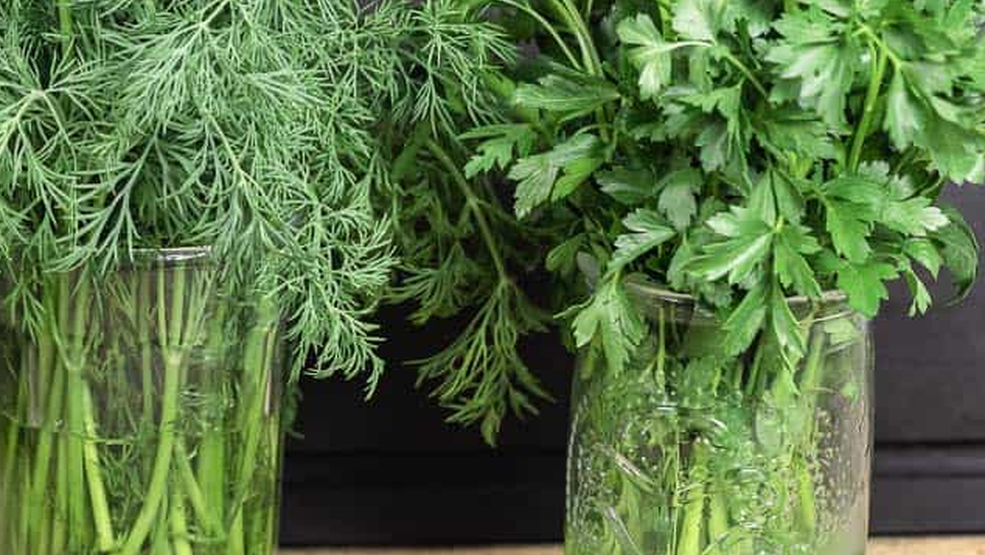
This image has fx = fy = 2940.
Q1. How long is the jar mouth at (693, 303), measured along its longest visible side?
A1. I'd say 8.1 cm.

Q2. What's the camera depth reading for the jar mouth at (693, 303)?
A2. That's 84.9 cm.

